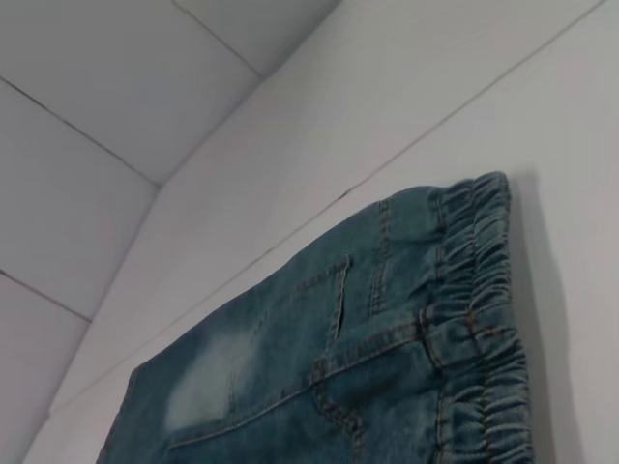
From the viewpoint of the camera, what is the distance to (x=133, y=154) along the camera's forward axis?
1281 mm

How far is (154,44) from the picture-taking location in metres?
1.105

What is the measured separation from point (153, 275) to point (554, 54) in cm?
70.2

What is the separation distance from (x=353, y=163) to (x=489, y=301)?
1.003 ft

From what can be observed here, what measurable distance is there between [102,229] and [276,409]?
95.6 centimetres

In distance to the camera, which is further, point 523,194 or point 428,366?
point 523,194

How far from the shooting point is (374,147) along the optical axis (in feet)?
1.768

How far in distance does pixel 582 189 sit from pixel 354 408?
15.9cm

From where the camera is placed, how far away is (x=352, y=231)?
1.359ft

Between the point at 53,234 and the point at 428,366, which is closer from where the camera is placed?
the point at 428,366

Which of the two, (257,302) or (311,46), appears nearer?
(257,302)

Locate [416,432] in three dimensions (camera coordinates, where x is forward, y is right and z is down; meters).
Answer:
(0.259, 0.044, 0.088)

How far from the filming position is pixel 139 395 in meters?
0.626

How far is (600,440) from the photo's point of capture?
21.6 centimetres

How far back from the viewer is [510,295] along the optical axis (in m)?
0.267

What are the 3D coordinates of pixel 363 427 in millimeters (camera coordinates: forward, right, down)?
(287, 23, 95)

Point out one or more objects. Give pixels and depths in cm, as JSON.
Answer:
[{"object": "waist", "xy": [479, 320], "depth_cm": 26.4}]

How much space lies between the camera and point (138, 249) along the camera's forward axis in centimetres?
115.8
